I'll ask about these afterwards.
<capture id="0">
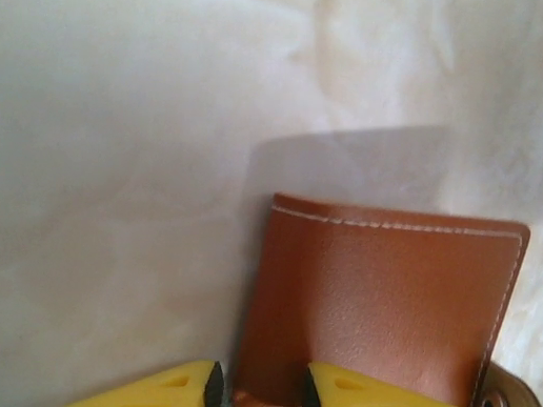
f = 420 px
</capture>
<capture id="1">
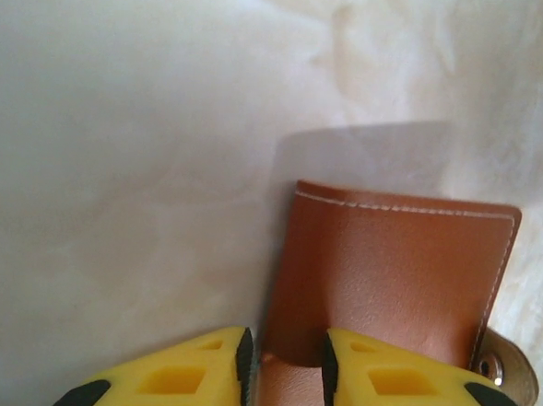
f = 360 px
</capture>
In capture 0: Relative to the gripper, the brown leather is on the right.
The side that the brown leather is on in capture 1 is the right.
